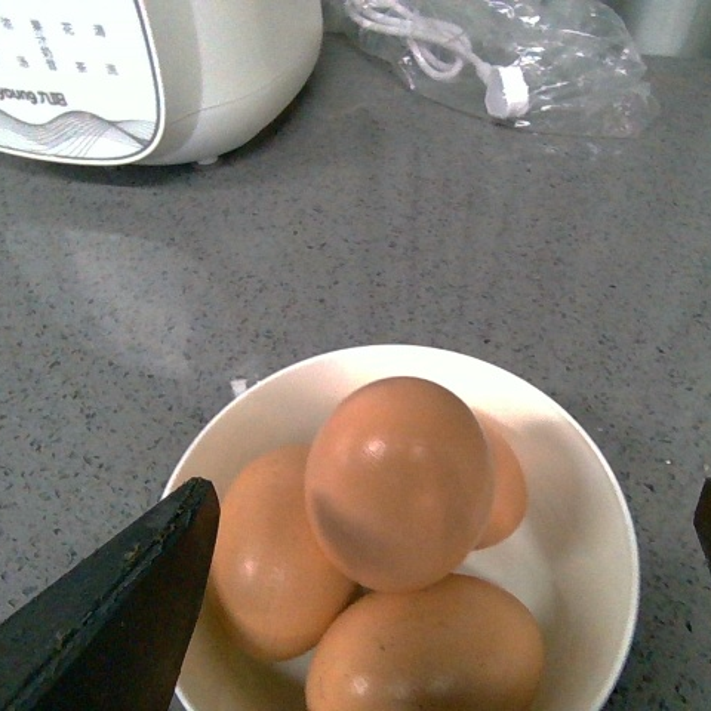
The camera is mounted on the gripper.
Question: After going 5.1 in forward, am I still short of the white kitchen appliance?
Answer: yes

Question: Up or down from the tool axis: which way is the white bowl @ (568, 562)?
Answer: To aim directly at the white bowl @ (568, 562), the end effector must shift, in its own frame, down.

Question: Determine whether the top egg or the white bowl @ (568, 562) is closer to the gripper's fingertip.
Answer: The top egg — that one's closer.

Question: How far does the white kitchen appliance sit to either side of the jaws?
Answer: From here, 5.9 in left.

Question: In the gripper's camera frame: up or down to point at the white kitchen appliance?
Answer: Shift up, then it points at the white kitchen appliance.

